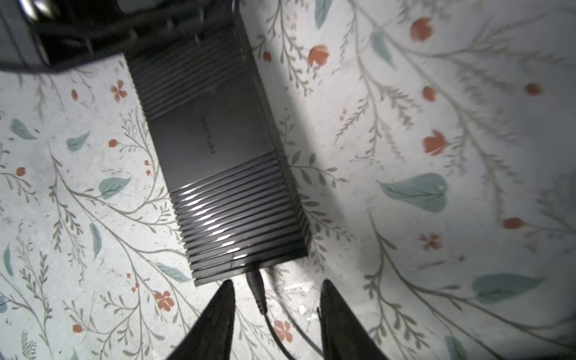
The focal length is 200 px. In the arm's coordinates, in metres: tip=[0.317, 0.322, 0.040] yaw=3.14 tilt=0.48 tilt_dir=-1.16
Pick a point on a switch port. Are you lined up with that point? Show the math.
Switch port: at (252, 270)
Where the gripper would land: (286, 259)
Offset right in the image: about -0.014 m
Offset up in the image: about 0.004 m
Image right, in the arm's axes = (cos(yaw), sin(yaw)) = (cos(3.14), sin(3.14)) = (-1.000, 0.002)
Image up, in the arm's axes = (-sin(yaw), cos(yaw)) = (-0.002, -1.000)
Move = offset right * image right + offset up * image up = -0.014 * (-1.000, 0.002) + 0.004 * (-0.002, -1.000) = (0.014, -0.004) m
Target = tip + move = (0.317, 0.322) + (0.014, -0.004) = (0.331, 0.318) m
Distance to move = sqrt(0.014^2 + (-0.004)^2) = 0.015 m
Lined up (within 0.02 m)? 0.015 < 0.02, so yes
